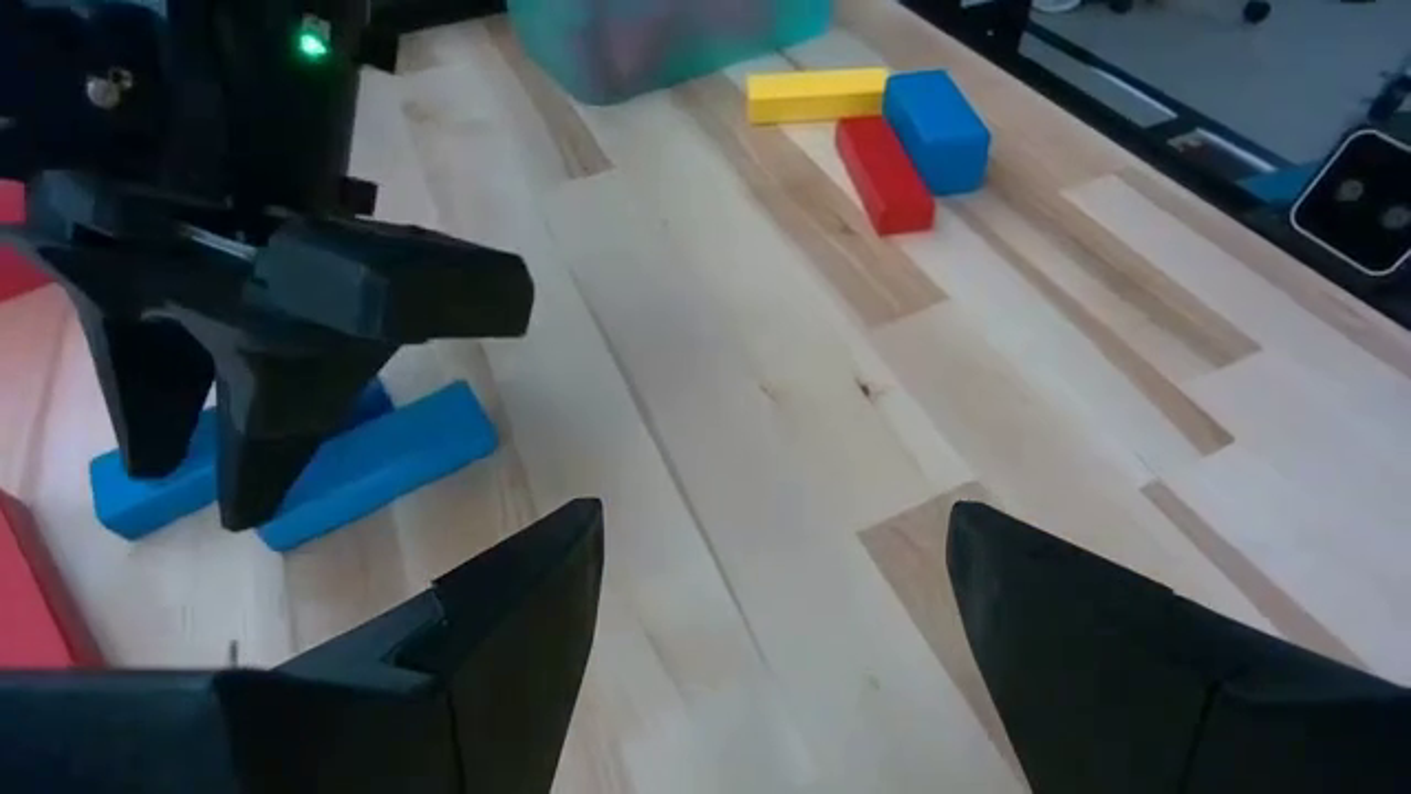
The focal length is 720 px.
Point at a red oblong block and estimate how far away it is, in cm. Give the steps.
Pixel: (898, 201)
Opposite edges: (857, 188), (909, 162)
Apparent size = sqrt((909 - 857)^2 + (188 - 162)^2) = 58 px
Real size: about 2.5 cm
Distance = focal length * real size / apparent size = 720 * 2.5 / 58 = 31.0 cm
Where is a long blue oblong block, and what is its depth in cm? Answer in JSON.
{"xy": [433, 437], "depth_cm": 23.3}
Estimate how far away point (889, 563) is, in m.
0.214
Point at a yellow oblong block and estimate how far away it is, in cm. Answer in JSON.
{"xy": [790, 95], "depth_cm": 36.3}
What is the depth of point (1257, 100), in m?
1.765
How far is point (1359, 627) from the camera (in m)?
0.197
